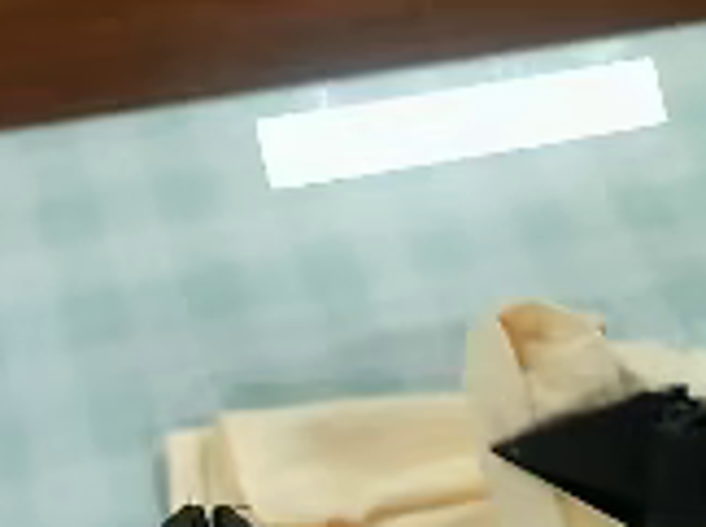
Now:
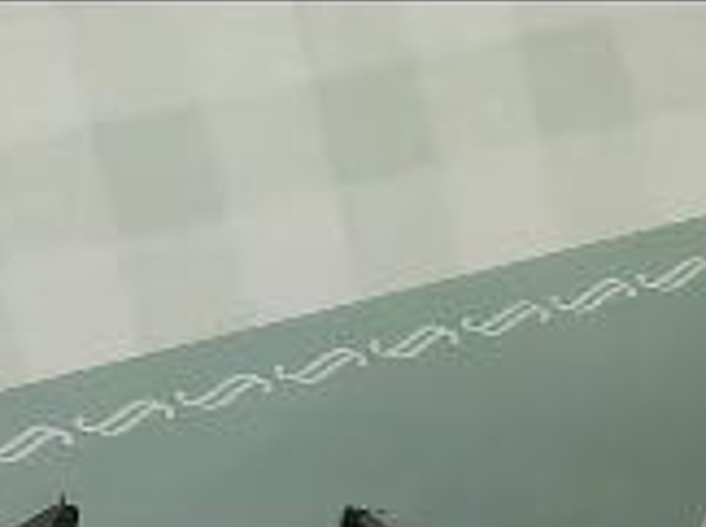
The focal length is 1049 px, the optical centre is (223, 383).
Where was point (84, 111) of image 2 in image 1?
[113, 519]
